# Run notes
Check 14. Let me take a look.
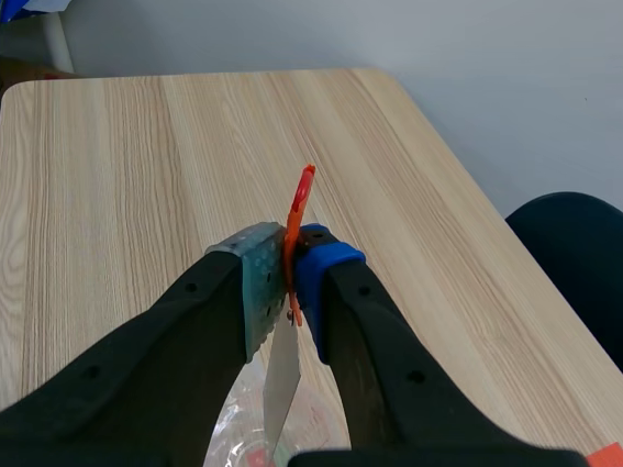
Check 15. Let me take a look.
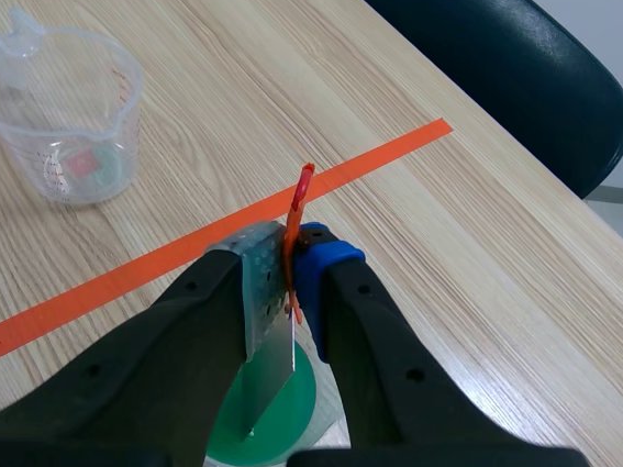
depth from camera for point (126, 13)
0.423 m

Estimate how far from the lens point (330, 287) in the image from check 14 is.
0.099 m

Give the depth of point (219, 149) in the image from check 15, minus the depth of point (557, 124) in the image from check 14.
-0.375 m

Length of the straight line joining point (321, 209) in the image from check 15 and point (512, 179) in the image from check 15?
0.207 m

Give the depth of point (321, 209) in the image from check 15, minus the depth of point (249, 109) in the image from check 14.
-0.280 m

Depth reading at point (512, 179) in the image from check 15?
0.418 m

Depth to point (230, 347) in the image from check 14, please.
0.101 m

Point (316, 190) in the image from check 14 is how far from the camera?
0.545 m

